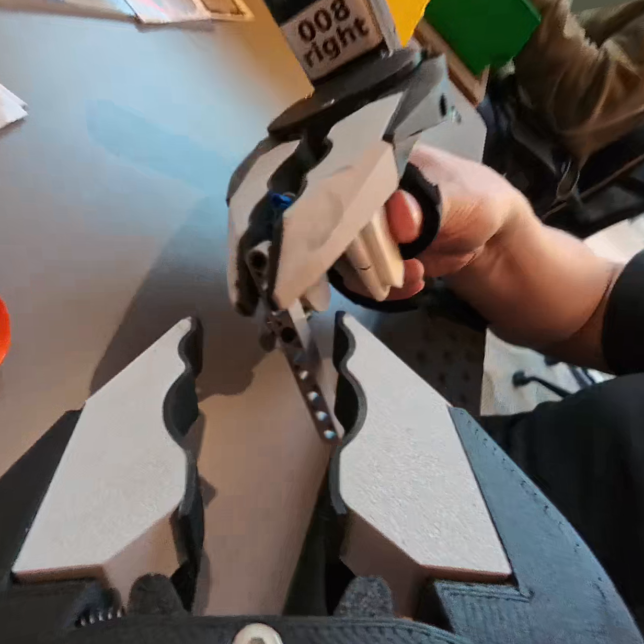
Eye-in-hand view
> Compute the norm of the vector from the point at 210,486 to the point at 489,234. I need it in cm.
19.2
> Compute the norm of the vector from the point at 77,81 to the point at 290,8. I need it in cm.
12.5
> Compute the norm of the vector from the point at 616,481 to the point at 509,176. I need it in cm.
91.9
